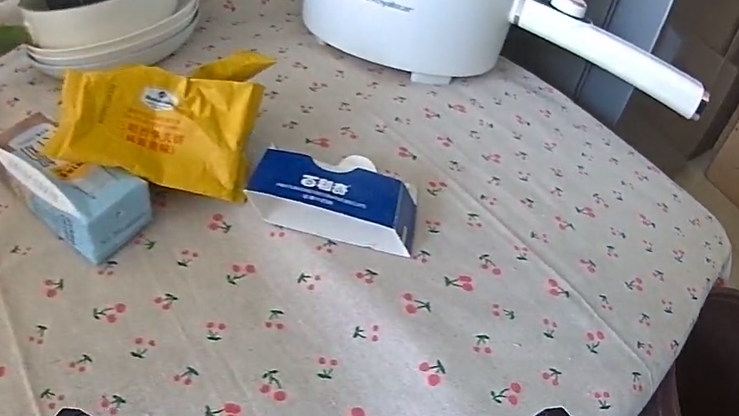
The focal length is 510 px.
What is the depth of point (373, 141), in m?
0.38
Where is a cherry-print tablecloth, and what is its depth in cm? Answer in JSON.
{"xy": [290, 372], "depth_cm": 25.6}
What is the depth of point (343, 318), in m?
0.28
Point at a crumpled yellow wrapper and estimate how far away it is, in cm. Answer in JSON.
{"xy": [165, 122], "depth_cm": 29.3}
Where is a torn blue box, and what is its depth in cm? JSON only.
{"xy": [332, 201], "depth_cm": 29.7}
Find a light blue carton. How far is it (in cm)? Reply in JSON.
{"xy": [90, 205], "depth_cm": 26.4}
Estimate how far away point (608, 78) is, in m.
0.54
